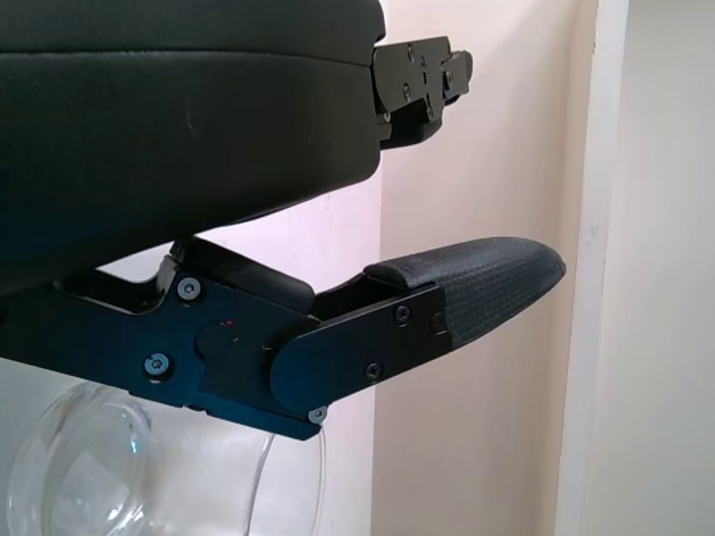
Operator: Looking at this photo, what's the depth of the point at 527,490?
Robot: 38.0 centimeters
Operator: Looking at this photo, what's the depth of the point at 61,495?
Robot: 12.4 centimeters
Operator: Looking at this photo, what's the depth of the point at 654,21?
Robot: 36.5 centimeters
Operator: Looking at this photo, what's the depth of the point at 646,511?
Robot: 40.0 centimeters
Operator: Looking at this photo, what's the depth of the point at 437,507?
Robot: 40.9 centimeters
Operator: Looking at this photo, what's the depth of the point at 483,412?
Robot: 38.5 centimeters
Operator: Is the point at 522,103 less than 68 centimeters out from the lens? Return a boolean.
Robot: true
